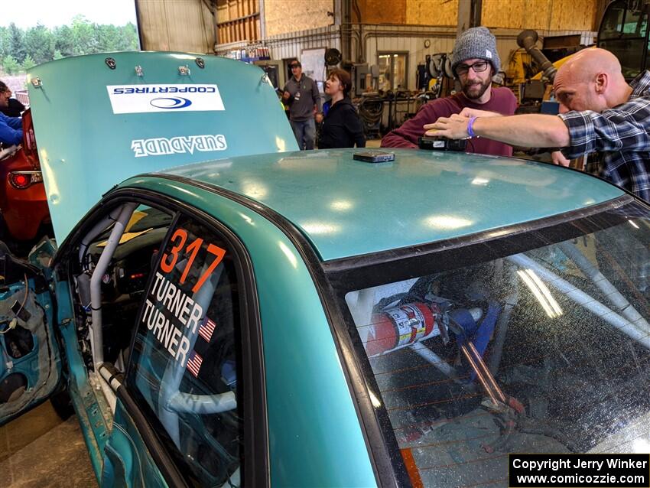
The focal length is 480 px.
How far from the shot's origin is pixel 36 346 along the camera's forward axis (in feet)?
6.14

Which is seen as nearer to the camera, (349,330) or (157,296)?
(349,330)

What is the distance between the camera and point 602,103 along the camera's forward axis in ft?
5.56

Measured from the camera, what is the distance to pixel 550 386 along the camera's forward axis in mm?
954

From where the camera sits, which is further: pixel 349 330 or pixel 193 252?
pixel 193 252

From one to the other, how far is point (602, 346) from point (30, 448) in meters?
2.42

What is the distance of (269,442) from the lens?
0.71 meters

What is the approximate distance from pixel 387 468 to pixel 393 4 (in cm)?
1573

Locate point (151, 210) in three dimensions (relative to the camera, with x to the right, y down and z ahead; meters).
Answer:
(-0.75, -0.14, 2.08)

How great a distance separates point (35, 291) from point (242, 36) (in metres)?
17.8

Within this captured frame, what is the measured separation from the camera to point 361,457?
0.65 meters

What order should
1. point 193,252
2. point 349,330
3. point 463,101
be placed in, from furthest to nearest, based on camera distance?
point 463,101 > point 193,252 > point 349,330

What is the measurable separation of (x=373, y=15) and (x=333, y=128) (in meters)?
10.9

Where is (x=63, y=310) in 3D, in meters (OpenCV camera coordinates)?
(-1.06, 0.27, 1.95)

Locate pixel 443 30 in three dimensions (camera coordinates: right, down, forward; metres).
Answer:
(3.68, -6.66, 14.98)

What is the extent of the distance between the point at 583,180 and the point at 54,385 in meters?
2.02

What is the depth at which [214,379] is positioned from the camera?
974mm

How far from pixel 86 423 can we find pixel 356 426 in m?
1.31

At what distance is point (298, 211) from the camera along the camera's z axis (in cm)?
95

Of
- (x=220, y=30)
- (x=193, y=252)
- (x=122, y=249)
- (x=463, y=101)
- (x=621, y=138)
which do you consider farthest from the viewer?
(x=220, y=30)

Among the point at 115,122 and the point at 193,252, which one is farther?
the point at 115,122

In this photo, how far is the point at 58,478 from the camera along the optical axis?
6.72 feet

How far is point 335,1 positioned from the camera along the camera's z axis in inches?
541
